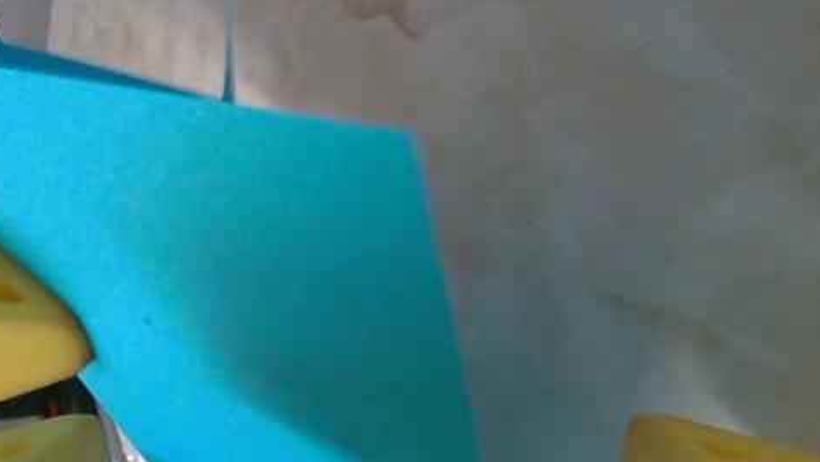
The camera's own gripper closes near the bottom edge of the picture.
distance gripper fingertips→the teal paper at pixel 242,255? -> 3.7 cm
